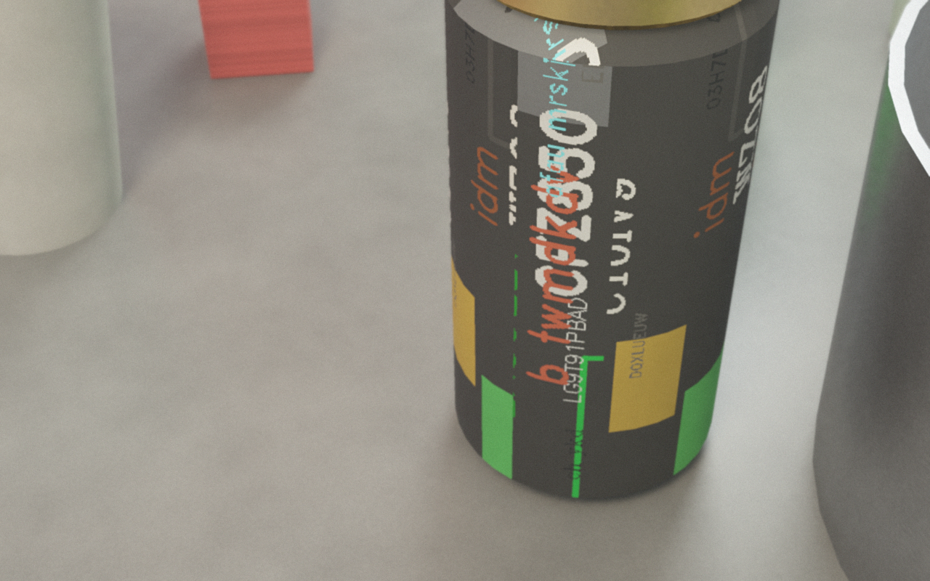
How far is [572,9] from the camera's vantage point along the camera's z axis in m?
0.239

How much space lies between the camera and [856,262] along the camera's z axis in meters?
0.291

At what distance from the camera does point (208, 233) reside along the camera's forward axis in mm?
416

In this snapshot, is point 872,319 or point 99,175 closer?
point 872,319

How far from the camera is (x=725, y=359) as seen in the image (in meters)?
0.369

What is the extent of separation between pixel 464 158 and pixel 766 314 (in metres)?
0.142

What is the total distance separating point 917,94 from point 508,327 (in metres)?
0.117

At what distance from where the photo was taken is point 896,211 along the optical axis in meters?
0.258

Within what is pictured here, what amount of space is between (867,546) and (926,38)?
12.0 centimetres

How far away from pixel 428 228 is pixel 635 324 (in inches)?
5.64

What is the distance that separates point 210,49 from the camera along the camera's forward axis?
47.9cm

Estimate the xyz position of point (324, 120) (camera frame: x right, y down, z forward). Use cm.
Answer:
(-5.1, -6.2, 46.6)

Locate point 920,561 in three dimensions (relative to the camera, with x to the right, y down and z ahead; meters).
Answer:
(0.097, 0.058, 0.275)

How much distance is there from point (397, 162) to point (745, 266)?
0.410 ft

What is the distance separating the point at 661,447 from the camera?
0.317m

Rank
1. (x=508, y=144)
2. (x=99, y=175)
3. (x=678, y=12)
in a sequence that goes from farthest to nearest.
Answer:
(x=99, y=175), (x=508, y=144), (x=678, y=12)

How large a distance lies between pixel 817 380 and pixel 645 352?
0.091m

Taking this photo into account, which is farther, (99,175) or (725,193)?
(99,175)

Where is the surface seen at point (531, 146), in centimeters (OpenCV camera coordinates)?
(1.3, -2.9, 25.9)

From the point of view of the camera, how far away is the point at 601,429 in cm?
30.6

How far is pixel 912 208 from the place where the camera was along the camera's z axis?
24.9cm

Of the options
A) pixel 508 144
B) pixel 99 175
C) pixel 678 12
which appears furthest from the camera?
pixel 99 175

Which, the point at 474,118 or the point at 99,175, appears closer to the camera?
the point at 474,118
